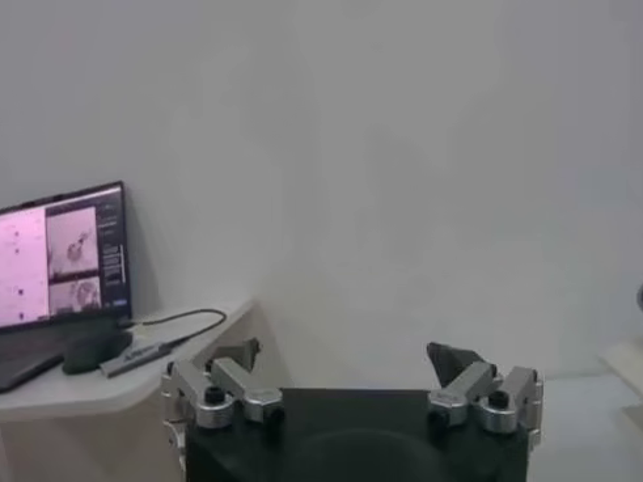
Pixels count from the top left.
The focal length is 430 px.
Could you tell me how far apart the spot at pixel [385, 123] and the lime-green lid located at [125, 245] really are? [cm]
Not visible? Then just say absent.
absent
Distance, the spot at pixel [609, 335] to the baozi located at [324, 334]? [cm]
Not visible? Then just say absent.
absent
At which pixel can you see a laptop, and how far away, in cm? Not visible? Then just say absent.
[45, 263], 86.6 cm
What is the depth value of the spot at pixel [153, 451]? [cm]
Approx. 86.5 cm.
